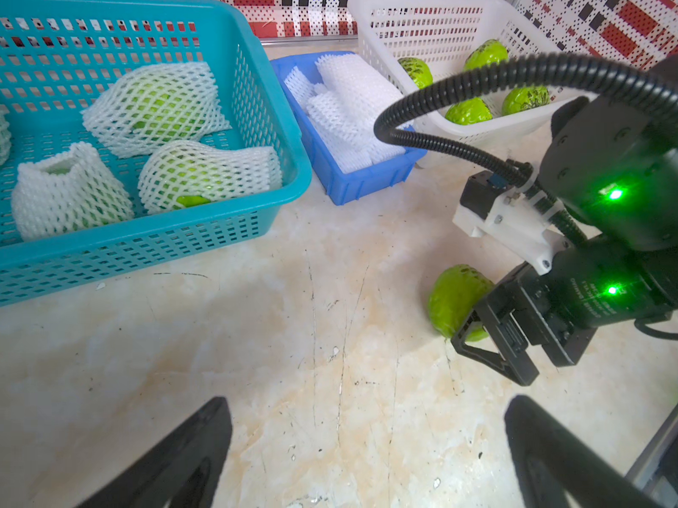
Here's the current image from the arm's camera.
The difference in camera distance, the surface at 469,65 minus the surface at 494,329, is 285 millimetres.
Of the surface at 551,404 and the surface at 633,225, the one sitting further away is the surface at 551,404.
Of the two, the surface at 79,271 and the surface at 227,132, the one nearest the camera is the surface at 79,271.
